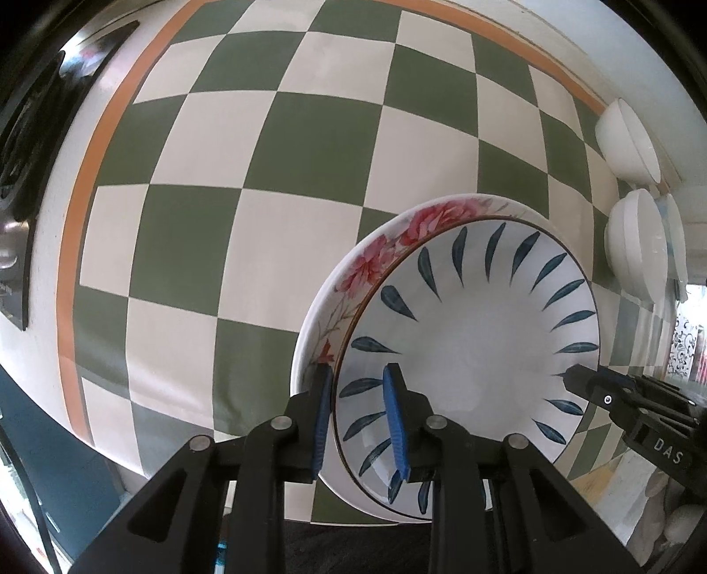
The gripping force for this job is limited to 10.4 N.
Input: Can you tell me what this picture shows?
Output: A black gripper reaches toward two stacked patterned plates on a green and cream checkered surface, with white bowls off to the right.
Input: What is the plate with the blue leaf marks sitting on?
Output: It is sitting on another plate with a pink floral rim.
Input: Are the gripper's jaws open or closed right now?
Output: The gripper's jaws are open, with a gap between them.
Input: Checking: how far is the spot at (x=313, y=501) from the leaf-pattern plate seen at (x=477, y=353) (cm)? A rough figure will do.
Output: Approximately 16 centimeters
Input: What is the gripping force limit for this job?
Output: 10.4 N
